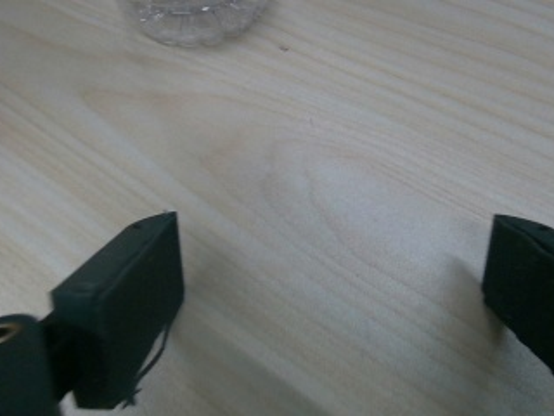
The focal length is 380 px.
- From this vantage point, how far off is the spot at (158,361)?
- Depth: 9.5 cm.
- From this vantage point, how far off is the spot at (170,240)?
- Depth: 8.1 cm.
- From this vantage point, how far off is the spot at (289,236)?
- Depth: 10.9 cm.
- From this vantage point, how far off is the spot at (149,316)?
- Depth: 7.2 cm.
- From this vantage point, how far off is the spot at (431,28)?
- Depth: 14.9 cm.
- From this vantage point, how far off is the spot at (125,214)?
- Depth: 11.6 cm.
